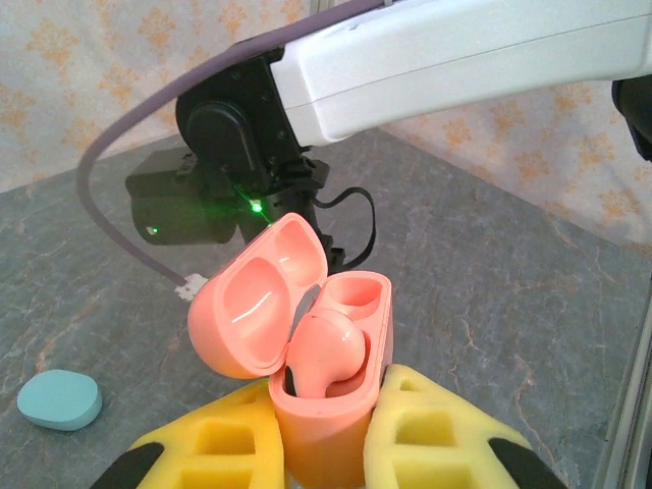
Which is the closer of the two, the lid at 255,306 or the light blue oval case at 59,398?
the lid
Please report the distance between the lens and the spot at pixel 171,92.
~0.212 metres
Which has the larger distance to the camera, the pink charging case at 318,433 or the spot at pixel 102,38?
the spot at pixel 102,38
